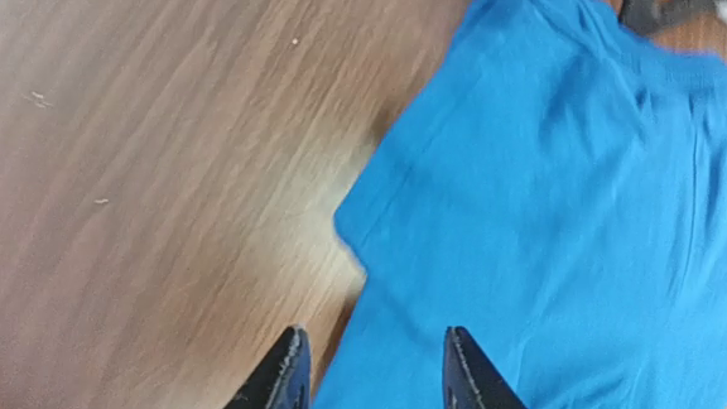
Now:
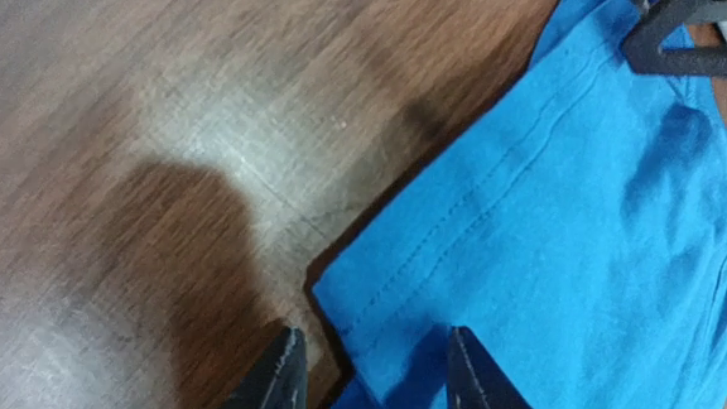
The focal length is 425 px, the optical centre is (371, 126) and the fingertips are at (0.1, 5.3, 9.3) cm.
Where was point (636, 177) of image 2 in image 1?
[547, 117]
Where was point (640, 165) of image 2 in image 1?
[549, 108]
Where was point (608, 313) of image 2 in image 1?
[537, 215]
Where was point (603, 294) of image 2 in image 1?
[530, 203]
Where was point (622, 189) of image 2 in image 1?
[537, 130]
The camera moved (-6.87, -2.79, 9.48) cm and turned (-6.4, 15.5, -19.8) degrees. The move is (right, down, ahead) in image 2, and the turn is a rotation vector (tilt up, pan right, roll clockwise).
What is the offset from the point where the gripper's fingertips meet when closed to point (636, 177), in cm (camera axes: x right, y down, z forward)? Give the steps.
Match in image 1: (547, 117)
Lens distortion: too large to triangulate
Depth by eye ≈ 13.8 cm
Right of the camera ≈ 10.0 cm
Down from the camera ≈ 1.9 cm
From the fingertips = (right, down, depth) - fingertips = (10.0, 1.9, 13.8) - (0.1, 5.3, 9.3) = (9.9, -3.4, 4.5) cm
Is that point where the fingertips would close? no
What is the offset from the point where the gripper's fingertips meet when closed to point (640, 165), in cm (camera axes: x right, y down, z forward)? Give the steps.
Match in image 1: (549, 108)
Lens distortion: too large to triangulate
Depth by eye ≈ 14.1 cm
Right of the camera ≈ 10.4 cm
Down from the camera ≈ 1.5 cm
From the fingertips = (right, down, depth) - fingertips = (10.4, 1.5, 14.1) - (0.1, 5.3, 9.3) = (10.3, -3.8, 4.8) cm
Is that point where the fingertips would close? no
